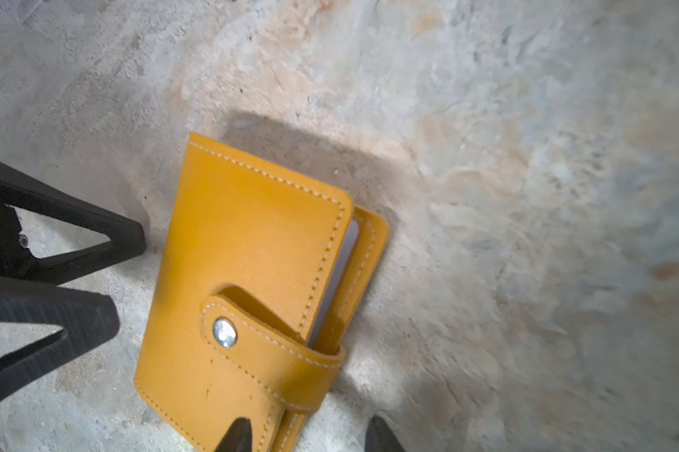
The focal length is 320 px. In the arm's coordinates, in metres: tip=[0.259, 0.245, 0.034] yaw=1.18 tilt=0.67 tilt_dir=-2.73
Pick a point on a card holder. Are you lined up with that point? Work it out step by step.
Card holder: pixel (260, 221)
Going straight down, the gripper lands at: (330, 404)
Error right in the picture ≈ -0.014 m
Error up in the picture ≈ 0.060 m
Picture right, in the arm's axes = (cos(yaw), sin(yaw)) = (cos(1.18), sin(1.18)) = (0.381, 0.925)
Picture up, in the arm's axes = (-sin(yaw), cos(yaw)) = (-0.925, 0.381)
Move = error right * picture right + error up * picture up = -0.014 * (0.381, 0.925) + 0.060 * (-0.925, 0.381) = (-0.061, 0.010) m
New position = tip + move = (0.259, 0.245) + (-0.061, 0.010) = (0.198, 0.255) m
Length of the move = sqrt((-0.061)^2 + 0.010^2) = 0.062 m
Lined up (within 0.02 m)? 0.062 >= 0.02, so no
